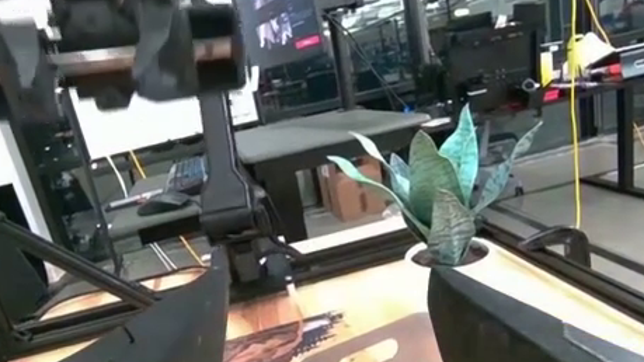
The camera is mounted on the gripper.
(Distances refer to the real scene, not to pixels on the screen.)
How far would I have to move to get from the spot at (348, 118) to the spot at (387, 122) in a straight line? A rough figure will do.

About 24 centimeters

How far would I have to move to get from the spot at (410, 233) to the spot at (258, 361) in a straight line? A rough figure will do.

About 35 centimeters

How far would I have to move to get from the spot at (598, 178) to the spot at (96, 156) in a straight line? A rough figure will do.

About 338 centimeters

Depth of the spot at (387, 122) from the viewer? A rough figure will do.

About 114 centimeters

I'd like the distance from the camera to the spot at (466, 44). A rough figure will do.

About 218 centimeters

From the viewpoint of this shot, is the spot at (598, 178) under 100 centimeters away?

No

